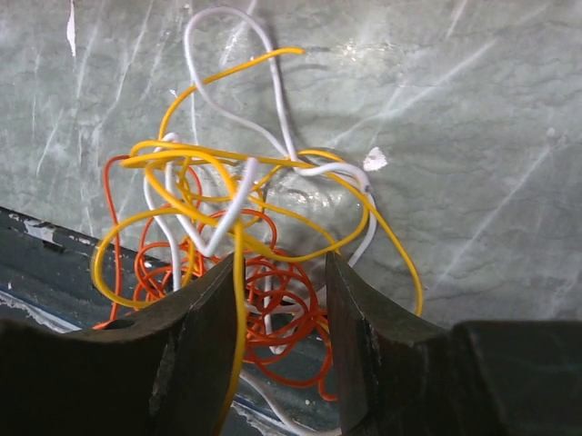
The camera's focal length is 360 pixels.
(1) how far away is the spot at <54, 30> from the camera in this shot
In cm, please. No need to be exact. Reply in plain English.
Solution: The range from the camera to the spot at <54, 30> is 20 cm.
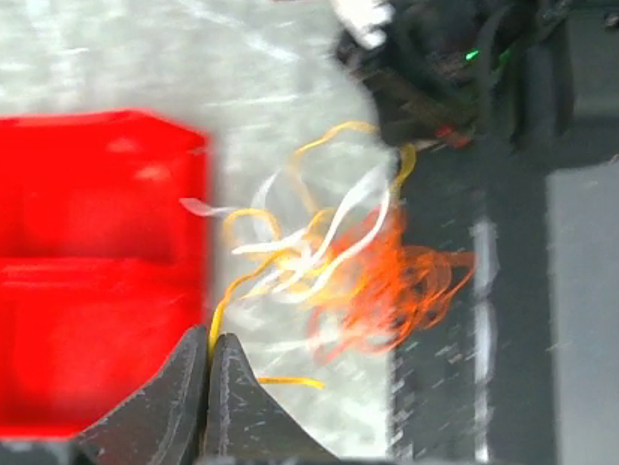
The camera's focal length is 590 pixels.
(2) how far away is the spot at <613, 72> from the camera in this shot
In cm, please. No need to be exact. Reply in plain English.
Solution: The range from the camera to the spot at <613, 72> is 25 cm.
